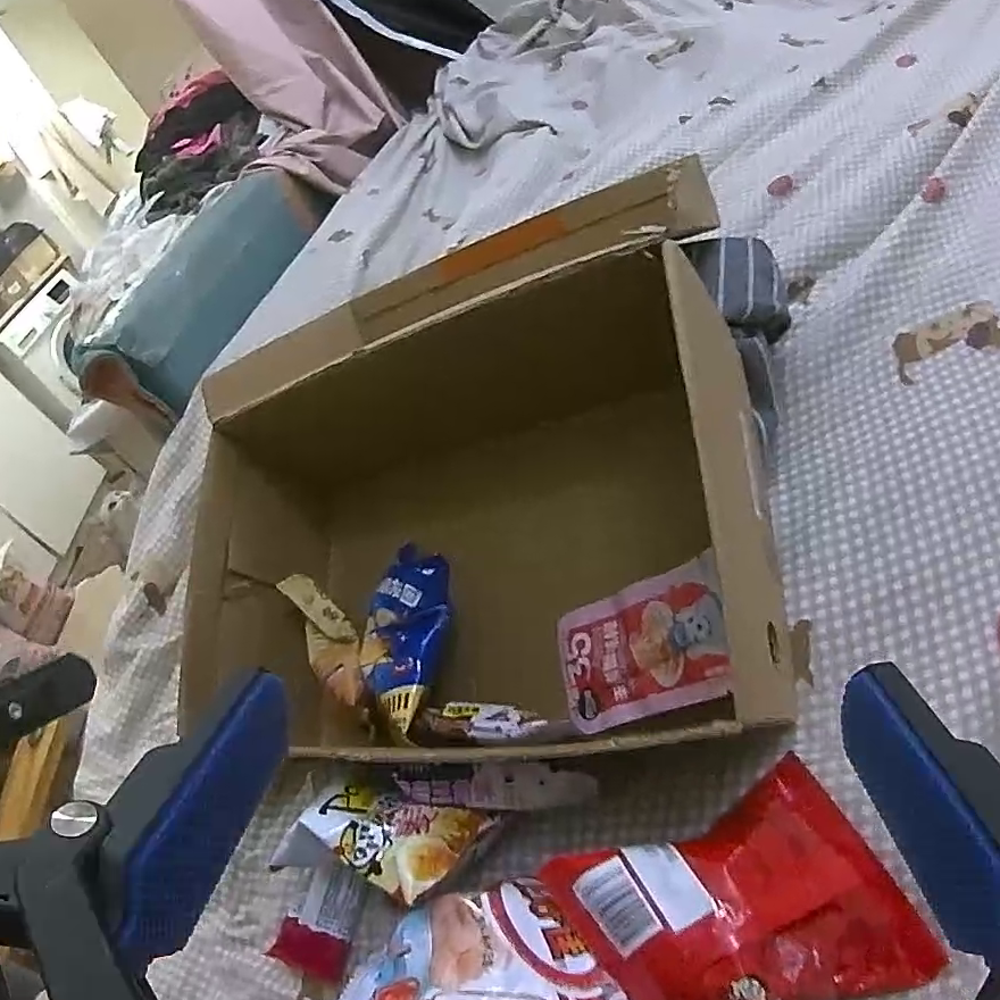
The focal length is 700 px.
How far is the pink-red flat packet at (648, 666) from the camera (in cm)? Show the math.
True size: about 5.9 cm
Edge pixels: (626, 587), (662, 713)
Apparent size = sqrt((662 - 626)^2 + (713 - 587)^2) = 131 px
Depth = focal length * true size / apparent size = 700 * 5.9 / 131 = 31.5 cm
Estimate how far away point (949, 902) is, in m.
0.067
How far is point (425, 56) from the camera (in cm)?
118.0
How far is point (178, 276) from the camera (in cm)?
64.8
